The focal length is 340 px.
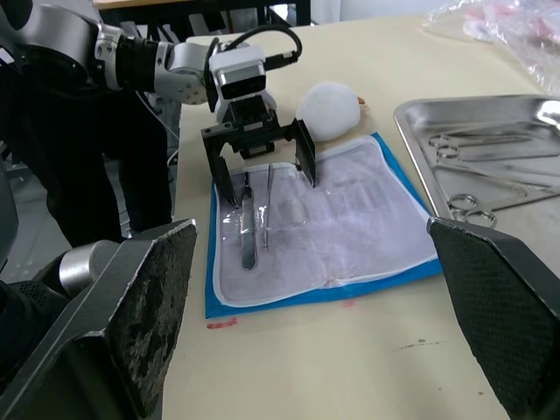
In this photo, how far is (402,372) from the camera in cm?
20.7

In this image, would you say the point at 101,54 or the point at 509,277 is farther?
the point at 101,54

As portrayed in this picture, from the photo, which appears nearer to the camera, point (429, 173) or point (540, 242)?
point (540, 242)

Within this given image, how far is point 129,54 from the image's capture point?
352 mm

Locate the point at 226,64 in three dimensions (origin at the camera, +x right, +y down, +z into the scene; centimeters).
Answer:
(-4.5, -11.8, 28.8)

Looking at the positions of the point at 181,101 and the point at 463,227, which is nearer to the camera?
the point at 463,227

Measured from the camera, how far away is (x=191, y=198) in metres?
0.34

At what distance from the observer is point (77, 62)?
0.33m

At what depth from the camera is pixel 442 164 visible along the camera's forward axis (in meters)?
0.33

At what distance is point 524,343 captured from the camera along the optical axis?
6.3 centimetres

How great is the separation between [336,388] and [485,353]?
5.93 inches

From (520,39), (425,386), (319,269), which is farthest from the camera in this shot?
(520,39)

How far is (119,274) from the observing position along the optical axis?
6.4 centimetres

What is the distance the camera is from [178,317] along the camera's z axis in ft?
0.27

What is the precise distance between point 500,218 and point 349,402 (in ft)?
0.64

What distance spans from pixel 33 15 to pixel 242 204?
0.25 metres

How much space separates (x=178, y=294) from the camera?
0.272ft

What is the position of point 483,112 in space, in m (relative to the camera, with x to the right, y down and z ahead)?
(0.230, -0.105, 0.386)

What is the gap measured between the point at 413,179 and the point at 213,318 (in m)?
0.21

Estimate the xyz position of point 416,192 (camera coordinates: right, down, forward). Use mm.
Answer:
(120, -11, 301)

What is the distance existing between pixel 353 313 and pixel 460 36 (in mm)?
583

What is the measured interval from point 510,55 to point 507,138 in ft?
0.80

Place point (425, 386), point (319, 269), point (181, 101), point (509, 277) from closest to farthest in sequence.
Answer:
point (509, 277)
point (425, 386)
point (319, 269)
point (181, 101)
